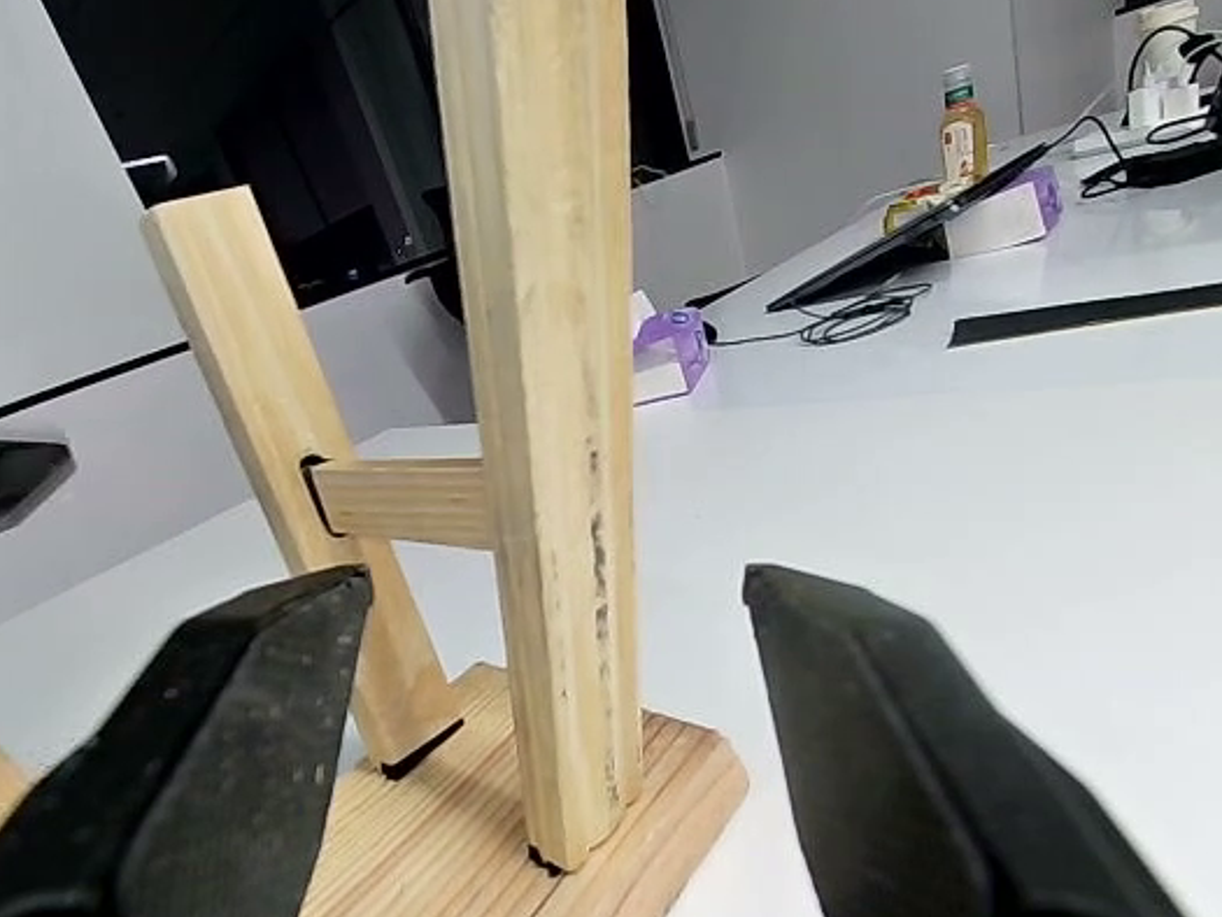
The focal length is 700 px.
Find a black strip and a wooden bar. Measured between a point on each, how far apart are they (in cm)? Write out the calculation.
Black strip: pixel (1002, 327), depth ≈ 56.2 cm
Wooden bar: pixel (210, 245), depth ≈ 23.7 cm
Gap across the image ≈ 46.6 cm
Depth gap = 56.2 − 23.7 = 32.5 cm
Distance = √(gap across the image² + depth gap²) = √(46.6² + 32.5²) = 56.8 cm
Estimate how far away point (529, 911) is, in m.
0.196
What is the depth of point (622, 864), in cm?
19.9
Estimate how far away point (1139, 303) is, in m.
0.512
